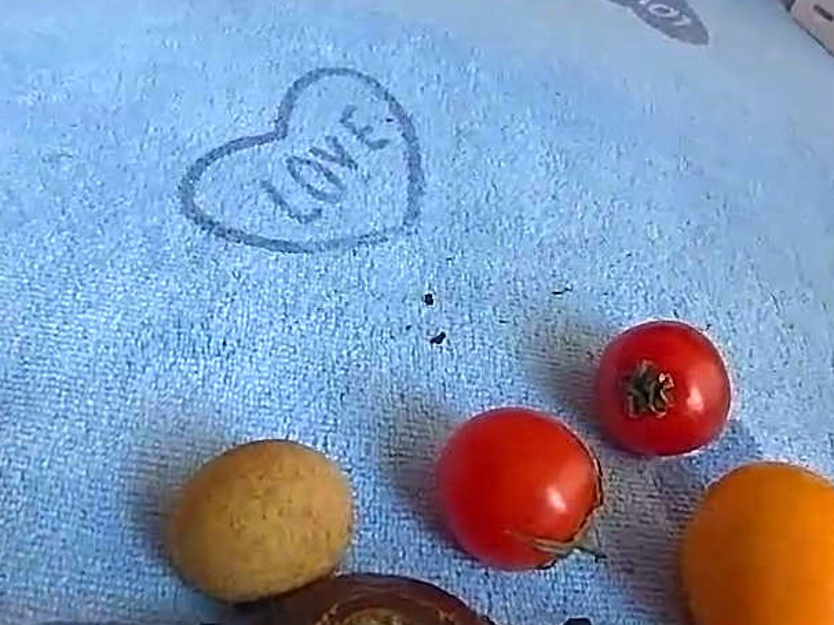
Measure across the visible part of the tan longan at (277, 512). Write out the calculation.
True size ≈ 3.1 cm
Edge pixels: (165, 555), (349, 486)
Apparent size = √((349 − 165)² + (555 − 486)²) = 197 px
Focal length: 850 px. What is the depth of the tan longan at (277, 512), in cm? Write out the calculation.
Depth = focal length × true size ÷ apparent size = 850 × 3.1 ÷ 197 = 13.4 cm
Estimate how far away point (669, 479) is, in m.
0.171
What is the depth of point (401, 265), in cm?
19.2
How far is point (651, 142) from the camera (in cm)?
25.7
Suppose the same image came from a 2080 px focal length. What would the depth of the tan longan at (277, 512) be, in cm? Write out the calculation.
Depth = focal length × true size ÷ apparent size = 2080 × 3.1 ÷ 197 = 32.7 cm
